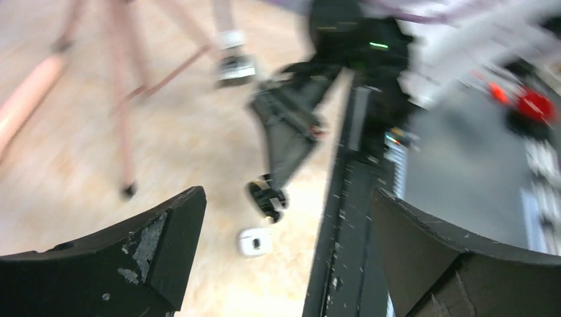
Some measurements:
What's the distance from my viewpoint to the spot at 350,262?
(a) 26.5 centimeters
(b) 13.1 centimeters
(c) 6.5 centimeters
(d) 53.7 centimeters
d
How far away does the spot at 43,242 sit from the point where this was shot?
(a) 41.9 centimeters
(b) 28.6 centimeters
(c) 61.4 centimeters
a
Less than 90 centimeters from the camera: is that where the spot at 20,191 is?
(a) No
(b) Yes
b
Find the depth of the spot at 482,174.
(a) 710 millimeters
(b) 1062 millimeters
a
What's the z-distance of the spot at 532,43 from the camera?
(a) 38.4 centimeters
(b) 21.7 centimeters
a
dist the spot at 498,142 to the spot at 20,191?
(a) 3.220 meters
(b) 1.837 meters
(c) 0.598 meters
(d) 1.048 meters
d
